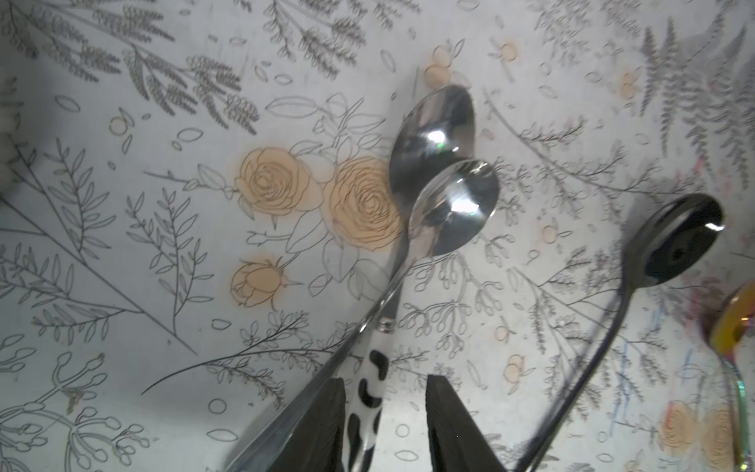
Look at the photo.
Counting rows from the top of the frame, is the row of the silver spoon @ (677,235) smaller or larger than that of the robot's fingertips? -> smaller
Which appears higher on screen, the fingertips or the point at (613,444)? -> the fingertips
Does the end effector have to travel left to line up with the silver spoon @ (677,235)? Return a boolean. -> false
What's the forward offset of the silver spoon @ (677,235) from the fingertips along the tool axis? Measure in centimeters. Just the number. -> 5.8
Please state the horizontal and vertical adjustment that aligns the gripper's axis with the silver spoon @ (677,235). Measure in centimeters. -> 15.0 to the right and 2.8 up
